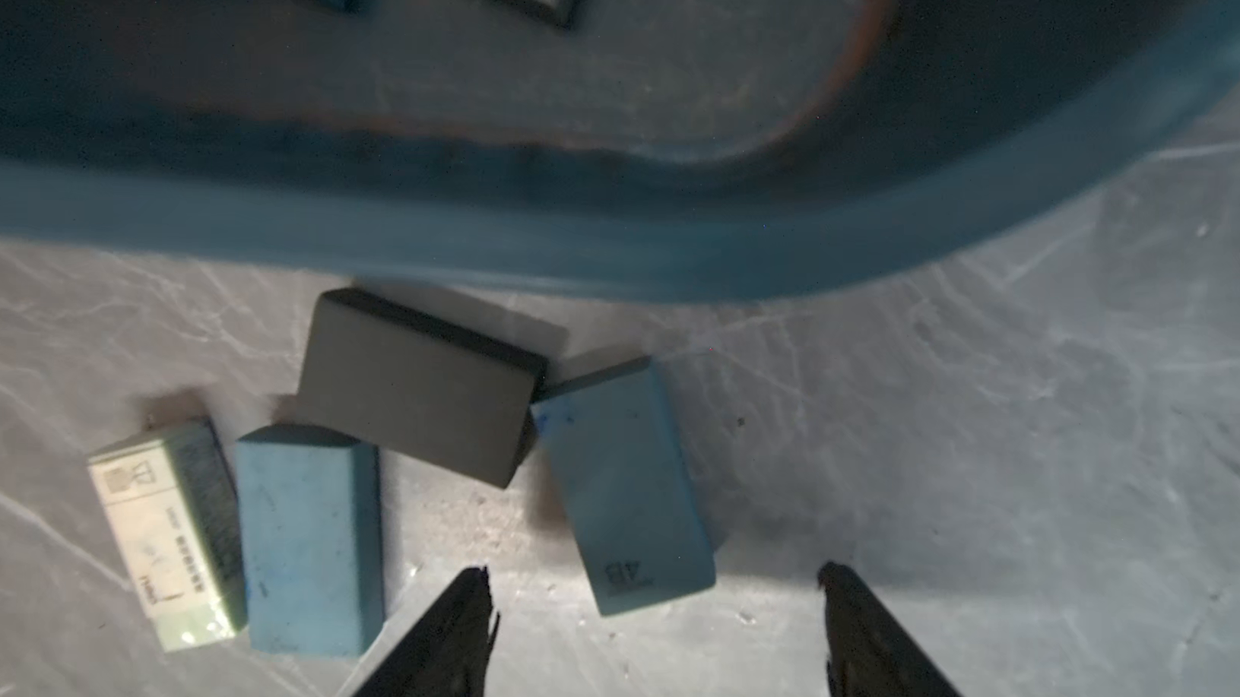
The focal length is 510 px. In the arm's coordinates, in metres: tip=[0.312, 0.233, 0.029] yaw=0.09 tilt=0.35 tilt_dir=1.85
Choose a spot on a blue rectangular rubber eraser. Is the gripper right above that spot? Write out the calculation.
Blue rectangular rubber eraser: pixel (622, 483)
Spot straight below the gripper: (662, 575)
Offset right in the picture ≈ -0.008 m
Offset up in the picture ≈ 0.018 m
Picture right, in the arm's axes = (cos(yaw), sin(yaw)) = (cos(0.09), sin(0.09)) = (0.996, 0.090)
Picture up, in the arm's axes = (-sin(yaw), cos(yaw)) = (-0.090, 0.996)
Move = offset right · picture right + offset up · picture up = -0.008 · (0.996, 0.090) + 0.018 · (-0.090, 0.996) = (-0.010, 0.017) m
Goal = tip + move = (0.312, 0.233) + (-0.010, 0.017) = (0.302, 0.250) m
Distance to move = √((-0.010)² + 0.017²) = 0.01972 m
Lined up (within 0.02 m)? 0.01972 < 0.02, so yes
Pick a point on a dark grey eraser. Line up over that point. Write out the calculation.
Dark grey eraser: pixel (417, 388)
Spot straight below the gripper: (662, 575)
Offset right in the picture ≈ -0.048 m
Offset up in the picture ≈ 0.034 m
Picture right, in the arm's axes = (cos(yaw), sin(yaw)) = (cos(0.09), sin(0.09)) = (0.996, 0.090)
Picture up, in the arm's axes = (-sin(yaw), cos(yaw)) = (-0.090, 0.996)
Move = offset right · picture right + offset up · picture up = -0.048 · (0.996, 0.090) + 0.034 · (-0.090, 0.996) = (-0.051, 0.030) m
Goal = tip + move = (0.312, 0.233) + (-0.051, 0.030) = (0.261, 0.263) m
Distance to move = √((-0.051)² + 0.030²) = 0.059 m
Lined up before the move (within 0.02 m)? 0.059 ≥ 0.02, so no
